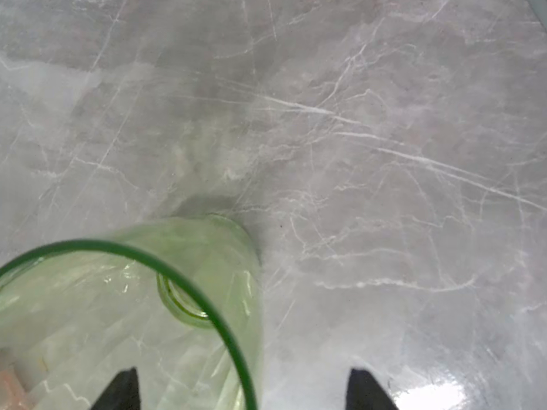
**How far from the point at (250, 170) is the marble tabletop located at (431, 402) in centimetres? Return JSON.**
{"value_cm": 15.6}

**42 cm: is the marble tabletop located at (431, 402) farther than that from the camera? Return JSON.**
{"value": false}

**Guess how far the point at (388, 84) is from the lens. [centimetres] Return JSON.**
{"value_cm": 22.4}

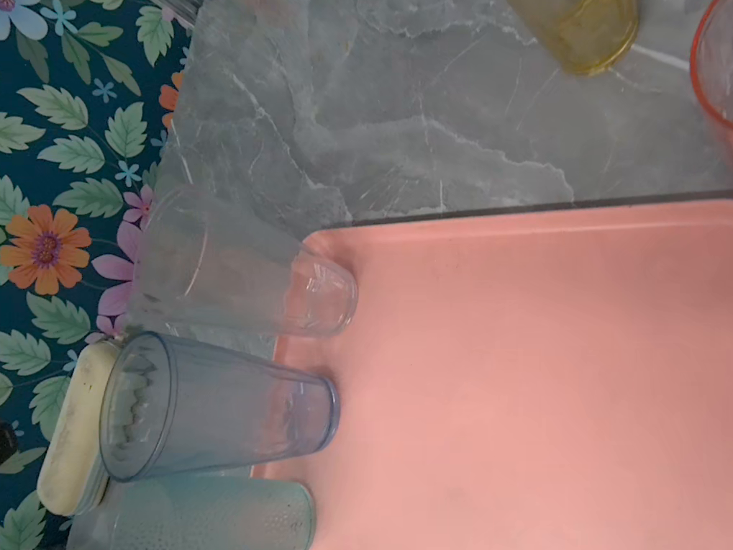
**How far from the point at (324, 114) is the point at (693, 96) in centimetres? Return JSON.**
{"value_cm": 33.7}

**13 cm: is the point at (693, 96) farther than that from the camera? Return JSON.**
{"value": true}

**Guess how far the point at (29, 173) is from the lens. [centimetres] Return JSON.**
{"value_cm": 68.7}

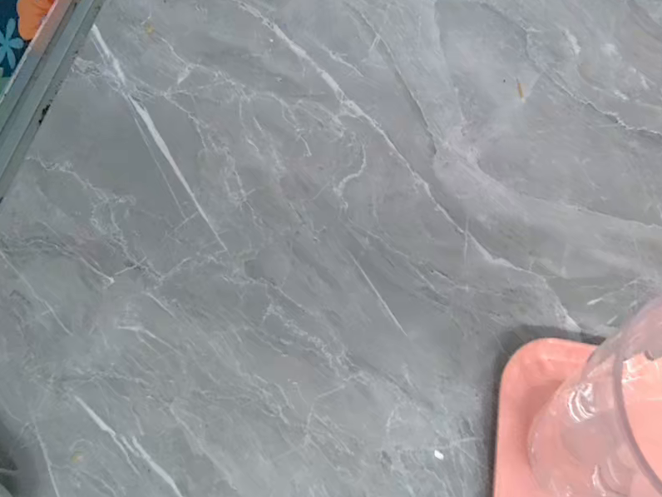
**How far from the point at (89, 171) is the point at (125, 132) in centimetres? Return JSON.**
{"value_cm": 3.5}

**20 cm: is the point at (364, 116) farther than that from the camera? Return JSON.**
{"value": true}

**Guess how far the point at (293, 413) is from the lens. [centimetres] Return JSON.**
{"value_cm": 32.4}

